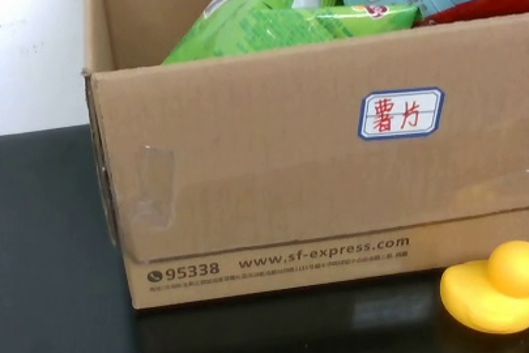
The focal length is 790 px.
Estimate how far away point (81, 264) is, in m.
0.484
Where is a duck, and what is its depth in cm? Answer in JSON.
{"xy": [493, 297], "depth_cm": 40.7}
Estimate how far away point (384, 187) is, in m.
0.397
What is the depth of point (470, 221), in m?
0.420
